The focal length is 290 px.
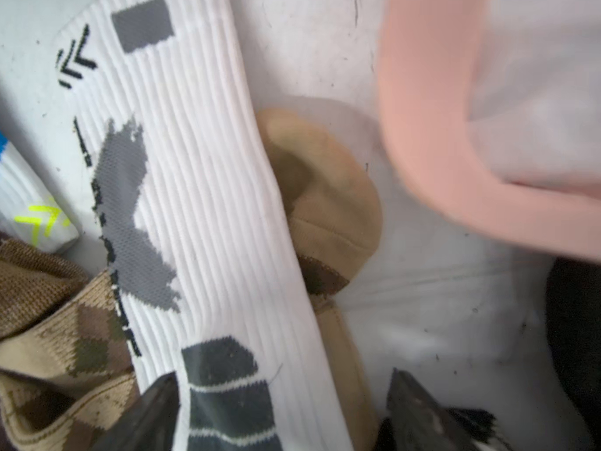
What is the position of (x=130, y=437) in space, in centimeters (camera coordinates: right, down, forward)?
(-3.9, 4.6, 6.6)

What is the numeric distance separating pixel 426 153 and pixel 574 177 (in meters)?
0.081

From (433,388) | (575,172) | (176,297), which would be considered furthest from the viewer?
(433,388)

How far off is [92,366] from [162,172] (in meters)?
0.079

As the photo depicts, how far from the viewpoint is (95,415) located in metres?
0.112

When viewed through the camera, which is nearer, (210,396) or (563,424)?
(210,396)

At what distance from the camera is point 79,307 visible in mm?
113

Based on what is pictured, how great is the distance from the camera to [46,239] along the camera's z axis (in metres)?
0.129

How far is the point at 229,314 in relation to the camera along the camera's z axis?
0.341 feet

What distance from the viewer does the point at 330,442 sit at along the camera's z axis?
0.088m

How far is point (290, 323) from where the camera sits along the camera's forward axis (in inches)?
3.81

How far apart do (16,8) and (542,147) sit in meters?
0.215

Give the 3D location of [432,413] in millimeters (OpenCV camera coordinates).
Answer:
(33, 44, 77)

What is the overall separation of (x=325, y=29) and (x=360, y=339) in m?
0.118

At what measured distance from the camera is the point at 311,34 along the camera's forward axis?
114mm

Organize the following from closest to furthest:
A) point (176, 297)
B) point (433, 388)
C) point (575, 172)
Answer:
point (575, 172) → point (176, 297) → point (433, 388)

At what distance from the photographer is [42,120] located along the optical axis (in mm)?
131

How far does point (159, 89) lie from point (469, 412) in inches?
6.75

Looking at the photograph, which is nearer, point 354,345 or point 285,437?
point 285,437

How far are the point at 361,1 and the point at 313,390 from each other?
12.8 cm

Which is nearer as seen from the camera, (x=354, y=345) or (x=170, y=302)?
(x=170, y=302)

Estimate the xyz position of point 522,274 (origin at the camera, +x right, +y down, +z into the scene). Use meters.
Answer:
(0.084, 0.017, 0.118)

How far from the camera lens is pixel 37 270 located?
4.96 inches
